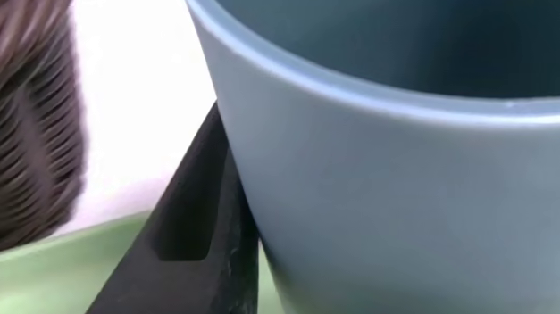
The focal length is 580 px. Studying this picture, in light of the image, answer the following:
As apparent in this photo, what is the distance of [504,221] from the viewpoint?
5.8cm

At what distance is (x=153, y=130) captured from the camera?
23.7 centimetres

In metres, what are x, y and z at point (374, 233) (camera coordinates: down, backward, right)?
(0.009, -0.066, 0.011)

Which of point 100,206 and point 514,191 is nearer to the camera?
point 514,191

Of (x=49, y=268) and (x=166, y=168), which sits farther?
(x=166, y=168)

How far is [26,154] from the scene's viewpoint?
6.40 inches

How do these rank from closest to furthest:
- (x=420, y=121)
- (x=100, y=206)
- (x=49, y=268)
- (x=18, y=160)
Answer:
(x=420, y=121) < (x=18, y=160) < (x=49, y=268) < (x=100, y=206)

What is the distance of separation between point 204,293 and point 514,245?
0.135ft

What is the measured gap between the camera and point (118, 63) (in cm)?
26.6

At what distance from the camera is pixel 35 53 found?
0.440 ft

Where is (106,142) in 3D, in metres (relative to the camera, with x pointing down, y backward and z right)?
(-0.006, -0.235, -0.064)

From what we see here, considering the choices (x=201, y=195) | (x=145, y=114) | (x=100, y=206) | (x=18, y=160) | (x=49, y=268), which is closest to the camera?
(x=201, y=195)

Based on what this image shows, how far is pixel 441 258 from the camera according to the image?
0.213 ft

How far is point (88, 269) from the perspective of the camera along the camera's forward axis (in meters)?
0.20

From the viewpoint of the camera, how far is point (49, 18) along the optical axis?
0.12 meters

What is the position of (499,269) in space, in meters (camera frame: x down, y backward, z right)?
(0.013, -0.065, 0.025)

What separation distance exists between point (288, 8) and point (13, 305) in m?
0.14

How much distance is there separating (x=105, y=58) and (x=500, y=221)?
0.24 metres

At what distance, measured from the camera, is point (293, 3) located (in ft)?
0.35

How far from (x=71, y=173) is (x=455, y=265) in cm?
16.1

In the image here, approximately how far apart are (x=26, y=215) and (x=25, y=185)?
0.061 feet

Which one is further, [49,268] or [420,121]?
[49,268]
